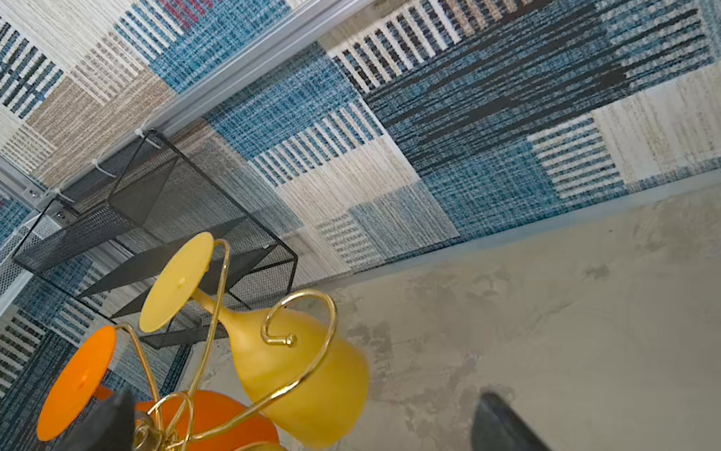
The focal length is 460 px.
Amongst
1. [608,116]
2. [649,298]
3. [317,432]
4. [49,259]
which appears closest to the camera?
[317,432]

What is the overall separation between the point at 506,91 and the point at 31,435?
34.13 inches

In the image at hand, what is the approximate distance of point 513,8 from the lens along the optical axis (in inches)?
18.16

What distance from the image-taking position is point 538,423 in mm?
487

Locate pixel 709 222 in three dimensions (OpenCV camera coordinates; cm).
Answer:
(34.0, -0.7, 50.5)

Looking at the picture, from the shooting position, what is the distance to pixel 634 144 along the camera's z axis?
0.55 meters

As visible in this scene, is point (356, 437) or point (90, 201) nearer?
point (356, 437)

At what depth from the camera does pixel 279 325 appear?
1.169 feet

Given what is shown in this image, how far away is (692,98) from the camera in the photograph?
50.5 centimetres

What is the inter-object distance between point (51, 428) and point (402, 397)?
1.280ft

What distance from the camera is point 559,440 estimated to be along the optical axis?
1.540 feet

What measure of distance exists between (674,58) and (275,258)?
563mm

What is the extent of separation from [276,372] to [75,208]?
1.997 ft

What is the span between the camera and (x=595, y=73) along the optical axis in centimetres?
50.0

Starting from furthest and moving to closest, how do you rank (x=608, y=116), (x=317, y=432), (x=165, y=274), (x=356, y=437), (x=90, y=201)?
(x=90, y=201)
(x=356, y=437)
(x=608, y=116)
(x=317, y=432)
(x=165, y=274)

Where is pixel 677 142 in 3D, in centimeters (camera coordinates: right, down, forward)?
(34.1, -8.9, 54.2)

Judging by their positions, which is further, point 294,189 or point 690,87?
point 294,189

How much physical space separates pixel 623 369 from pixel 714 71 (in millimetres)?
285

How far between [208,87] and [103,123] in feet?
0.85

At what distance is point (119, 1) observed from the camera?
1.606ft

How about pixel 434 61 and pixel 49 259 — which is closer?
pixel 434 61

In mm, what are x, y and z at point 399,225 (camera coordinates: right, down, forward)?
(53, -3, 708)

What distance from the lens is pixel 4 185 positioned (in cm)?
75.5
